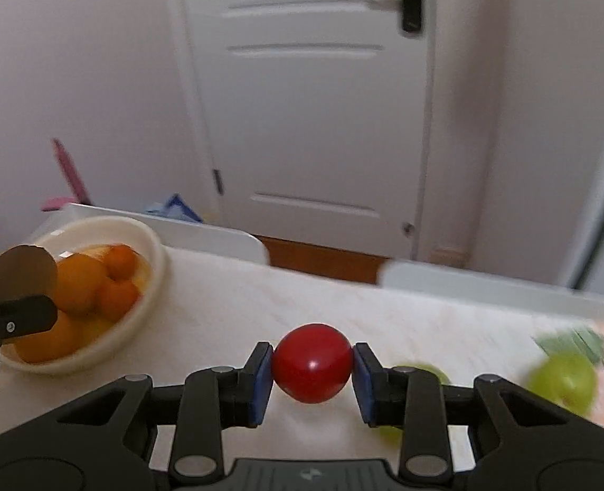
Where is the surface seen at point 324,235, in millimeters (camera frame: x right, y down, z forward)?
(85, -38, 1496)

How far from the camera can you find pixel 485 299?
29.4 cm

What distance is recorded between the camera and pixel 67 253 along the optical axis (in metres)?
0.387

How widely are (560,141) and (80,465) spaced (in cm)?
50.1

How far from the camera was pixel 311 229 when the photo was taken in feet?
4.913

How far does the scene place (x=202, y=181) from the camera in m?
1.502

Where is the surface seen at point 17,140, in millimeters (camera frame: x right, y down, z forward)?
(-659, -248, 713)

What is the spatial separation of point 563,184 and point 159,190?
1.199 metres

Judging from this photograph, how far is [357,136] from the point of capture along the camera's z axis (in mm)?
1184

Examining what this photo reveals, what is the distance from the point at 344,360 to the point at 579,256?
0.319m

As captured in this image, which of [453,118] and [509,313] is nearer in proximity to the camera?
[509,313]

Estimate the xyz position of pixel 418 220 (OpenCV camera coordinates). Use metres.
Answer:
(0.397, -0.087, 1.301)

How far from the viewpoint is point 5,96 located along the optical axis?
648 mm

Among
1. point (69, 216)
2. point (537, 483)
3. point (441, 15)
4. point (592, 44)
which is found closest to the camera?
point (537, 483)

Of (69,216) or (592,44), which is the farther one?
(69,216)

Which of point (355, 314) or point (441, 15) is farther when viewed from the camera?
point (441, 15)

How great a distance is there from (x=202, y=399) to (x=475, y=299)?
0.271 m

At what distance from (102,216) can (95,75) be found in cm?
74.7

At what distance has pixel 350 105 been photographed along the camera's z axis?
3.693 feet

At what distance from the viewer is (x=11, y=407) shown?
25.1cm

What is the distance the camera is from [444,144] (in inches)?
43.05

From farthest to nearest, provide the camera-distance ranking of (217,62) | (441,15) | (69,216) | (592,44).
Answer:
(217,62), (441,15), (69,216), (592,44)

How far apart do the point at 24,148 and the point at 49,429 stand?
949mm
